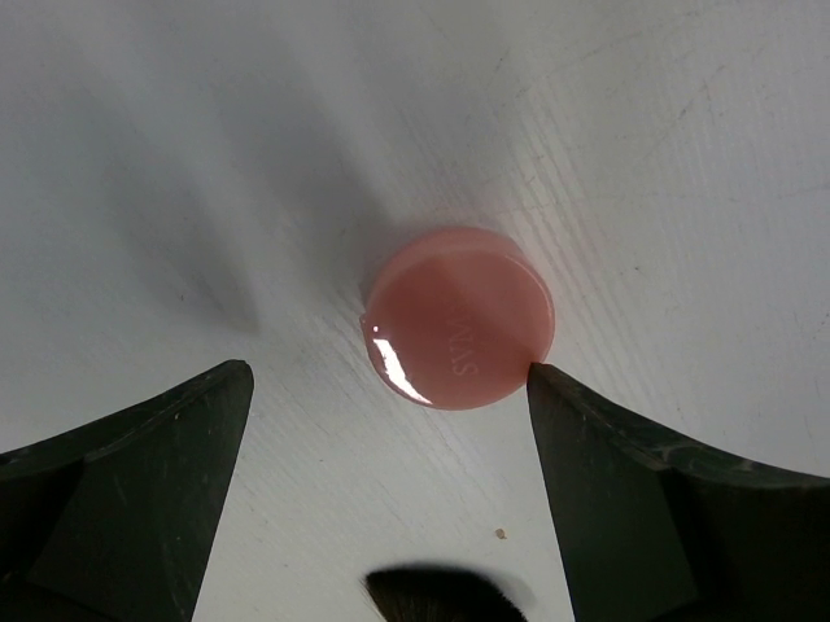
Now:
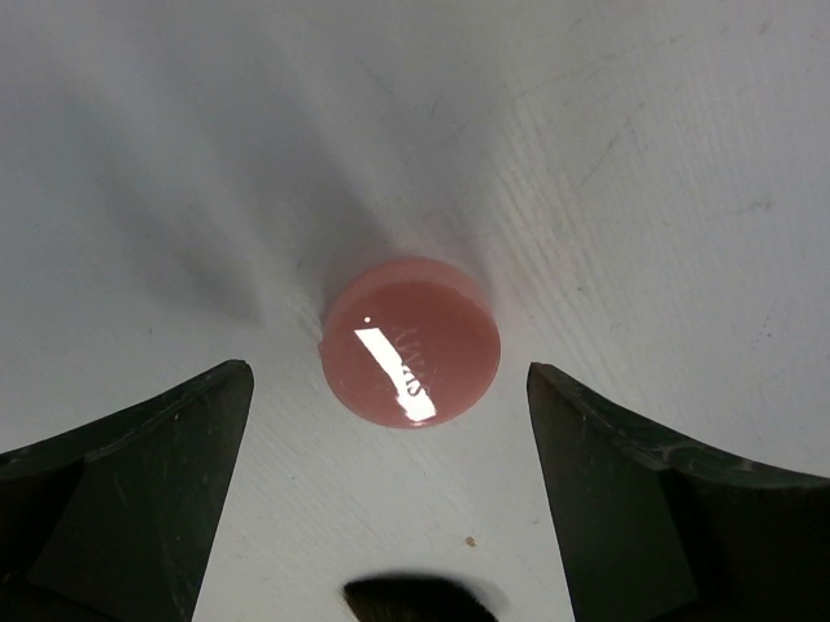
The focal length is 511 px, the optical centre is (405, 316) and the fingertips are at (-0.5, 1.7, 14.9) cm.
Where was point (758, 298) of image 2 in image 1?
[823, 284]
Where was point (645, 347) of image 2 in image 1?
[700, 334]
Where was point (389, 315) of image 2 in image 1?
[434, 289]
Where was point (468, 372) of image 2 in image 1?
[523, 349]
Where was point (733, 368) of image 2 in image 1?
[790, 359]
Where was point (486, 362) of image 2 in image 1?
[542, 338]
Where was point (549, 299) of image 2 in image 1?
[603, 278]
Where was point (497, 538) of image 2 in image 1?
[528, 530]
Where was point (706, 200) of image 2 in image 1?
[779, 175]
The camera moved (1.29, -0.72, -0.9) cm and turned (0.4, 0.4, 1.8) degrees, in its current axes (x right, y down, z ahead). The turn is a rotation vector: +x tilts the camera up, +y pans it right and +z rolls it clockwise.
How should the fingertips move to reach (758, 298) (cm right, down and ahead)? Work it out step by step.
In image 1: (823, 284)
Lens distortion: small
Corrected for the turn = (823, 284) rotated by (-0.4, -0.4, -1.8) degrees = (816, 275)
Parallax in x = 816 - 758 = 58 px
Pixels from centre = 816 - 405 = 411 px
Depth = (focal length * move right - pixels from centre * move ahead) / parallax = (511 * 1.29 - 411 * (-0.9)) / 58 = (659.19 - (-369.9)) / 58 = 1029.09 / 58 = 17.7 cm
Right of the camera: about 12.4 cm
Down from the camera: about -0.6 cm
From the fingertips = (right, down, depth) - fingertips = (12.4, -0.6, 17.7) - (-0.5, 1.7, 14.9) = (12.9, -2.3, 2.8) cm
Is that point where the fingertips would close? no
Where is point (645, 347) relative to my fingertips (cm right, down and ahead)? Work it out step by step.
In image 1: (700, 334)
Lens distortion: small
Corrected for the turn = (700, 334) rotated by (-0.4, -0.4, -1.8) degrees = (696, 328)
Parallax in x = 696 - 645 = 51 px
Pixels from centre = 696 - 405 = 291 px
Depth = (focal length * move right - pixels from centre * move ahead) / parallax = (511 * 1.29 - 291 * (-0.9)) / 51 = (659.19 - (-261.9)) / 51 = 921.09 / 51 = 18.1 cm
Right of the camera = (x - centre x) * depth / focal length = (645 - 405) * 18.1 / 511 = 8.5 cm
Down from the camera = (y - centre y) * depth / focal length = (347 - 316) * 18.1 / 511 = 1.1 cm
From the fingertips = (right, down, depth) - fingertips = (8.5, 1.1, 18.1) - (-0.5, 1.7, 14.9) = (9.0, -0.6, 3.2) cm
Is that point where the fingertips would close? no
